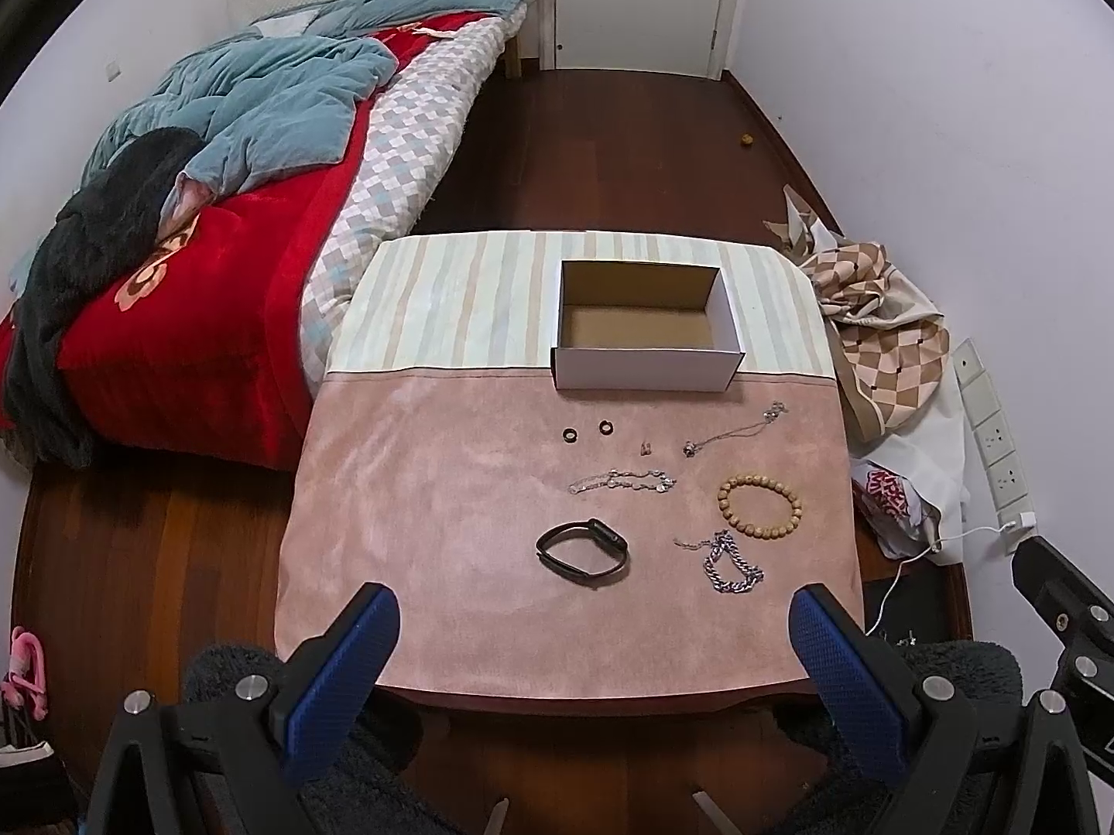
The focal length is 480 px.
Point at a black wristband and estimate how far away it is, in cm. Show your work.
Location: (607, 538)
Edges: (576, 521), (588, 585)
Apparent span = sqrt((588 - 576)^2 + (585 - 521)^2) = 65 px
Actual span ≈ 5.7 cm
Distance = focal length * actual span / apparent span = 480 * 5.7 / 65 = 42.1 cm
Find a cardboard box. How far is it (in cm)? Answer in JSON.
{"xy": [636, 326], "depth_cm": 51.4}
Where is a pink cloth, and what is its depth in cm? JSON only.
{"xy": [430, 483], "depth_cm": 42.7}
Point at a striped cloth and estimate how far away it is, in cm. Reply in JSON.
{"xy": [447, 301], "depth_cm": 52.4}
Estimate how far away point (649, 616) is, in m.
0.383
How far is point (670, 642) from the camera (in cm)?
37.3
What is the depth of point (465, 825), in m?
0.602
